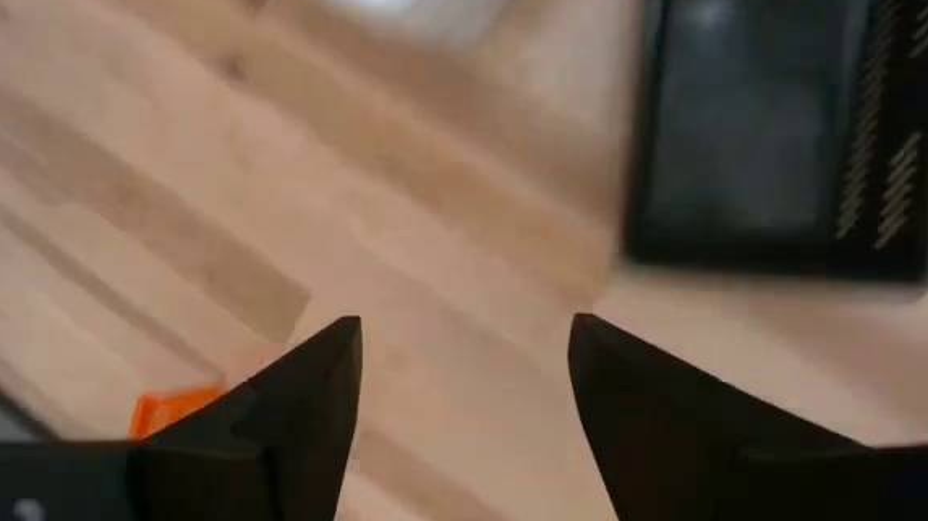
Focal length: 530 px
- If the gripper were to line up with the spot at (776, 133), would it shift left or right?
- Right.
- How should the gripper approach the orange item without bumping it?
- Lift up first, then come down over it.
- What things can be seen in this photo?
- Wooden surface, black gripper fingers, black tray-like object, small orange item, blurry pale item at the top edge
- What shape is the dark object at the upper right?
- It looks rectangular, with a slightly rounded corner.
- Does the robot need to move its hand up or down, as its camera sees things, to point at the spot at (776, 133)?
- Up.
